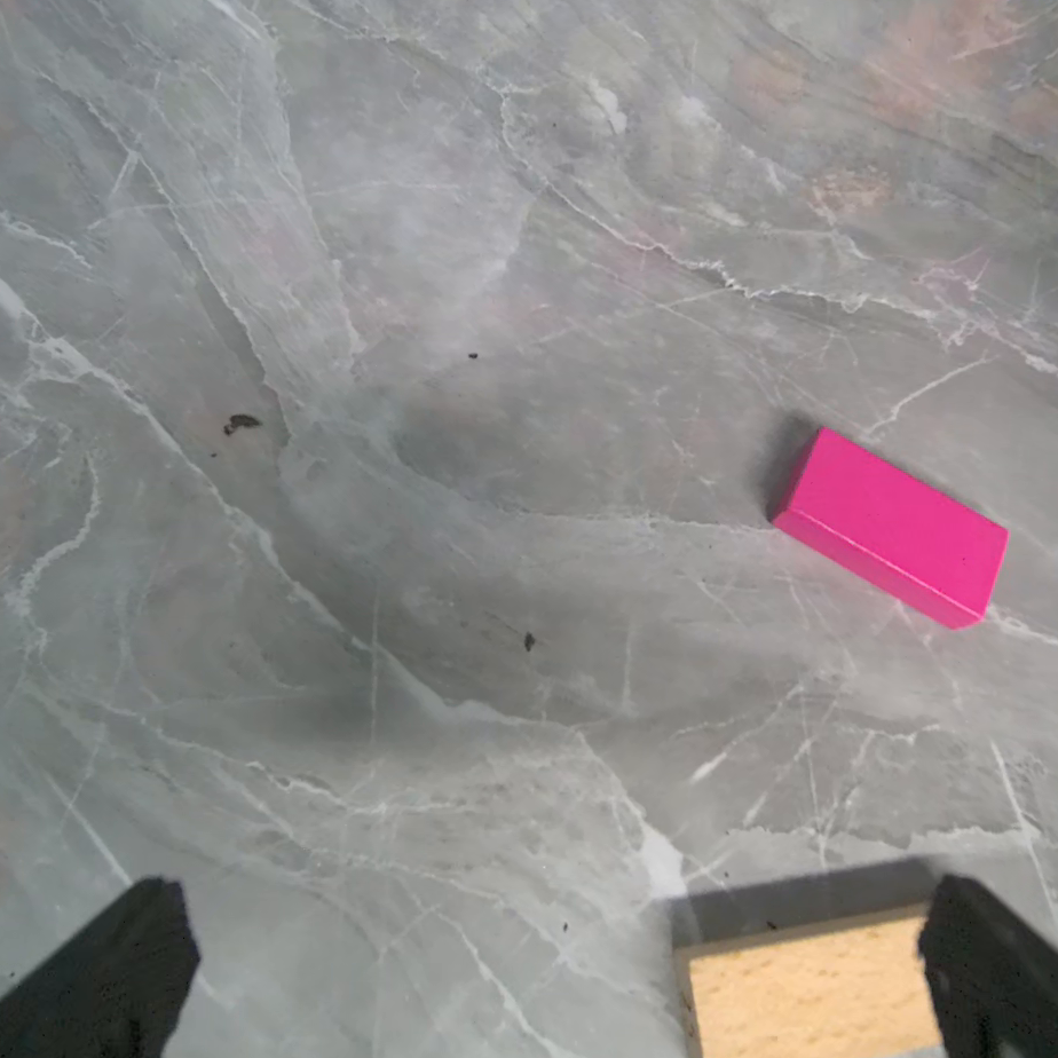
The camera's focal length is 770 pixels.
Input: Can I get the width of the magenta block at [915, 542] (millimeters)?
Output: Around 31 millimeters across.
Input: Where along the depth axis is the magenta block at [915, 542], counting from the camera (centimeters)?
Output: Its depth is about 22.0 centimeters.
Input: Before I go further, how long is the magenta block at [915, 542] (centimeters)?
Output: Somewhere around 6.2 centimeters.
